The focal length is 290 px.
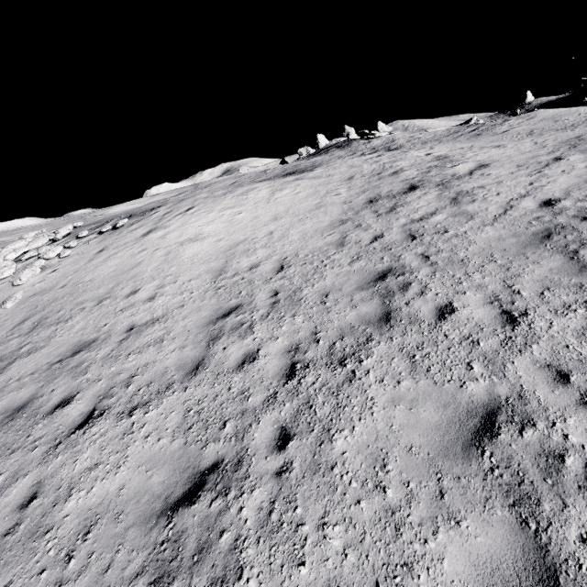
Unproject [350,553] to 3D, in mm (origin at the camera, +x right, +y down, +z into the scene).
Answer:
(616, 2796, 3156)

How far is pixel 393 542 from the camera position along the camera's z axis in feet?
10.3

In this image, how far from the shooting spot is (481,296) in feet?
19.8

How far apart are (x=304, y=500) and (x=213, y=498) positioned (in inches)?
50.4

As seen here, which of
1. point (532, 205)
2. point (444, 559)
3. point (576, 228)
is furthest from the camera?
point (532, 205)

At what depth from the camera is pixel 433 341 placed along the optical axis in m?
5.30

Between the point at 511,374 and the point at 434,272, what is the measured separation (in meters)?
3.19

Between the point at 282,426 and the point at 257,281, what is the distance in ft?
16.1

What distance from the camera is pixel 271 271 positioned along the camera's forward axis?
905 centimetres

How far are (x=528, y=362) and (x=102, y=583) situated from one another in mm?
6445

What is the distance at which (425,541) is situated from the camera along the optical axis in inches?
122

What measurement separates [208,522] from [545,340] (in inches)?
225

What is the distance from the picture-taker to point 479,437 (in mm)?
3787

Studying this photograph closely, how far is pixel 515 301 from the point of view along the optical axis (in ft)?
18.7

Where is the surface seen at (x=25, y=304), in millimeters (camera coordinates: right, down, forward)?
(-10198, 401, 11156)

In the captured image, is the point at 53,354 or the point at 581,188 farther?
the point at 581,188

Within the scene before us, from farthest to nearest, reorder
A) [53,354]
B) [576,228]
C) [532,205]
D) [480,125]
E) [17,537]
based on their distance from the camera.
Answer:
[480,125], [532,205], [53,354], [576,228], [17,537]

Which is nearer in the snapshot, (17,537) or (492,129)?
(17,537)

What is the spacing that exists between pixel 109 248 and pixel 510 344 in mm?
15030

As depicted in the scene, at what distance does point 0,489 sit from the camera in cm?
492

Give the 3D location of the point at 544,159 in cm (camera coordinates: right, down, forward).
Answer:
(1095, -587, 1281)

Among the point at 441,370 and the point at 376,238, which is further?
the point at 376,238

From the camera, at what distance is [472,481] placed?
11.2 feet
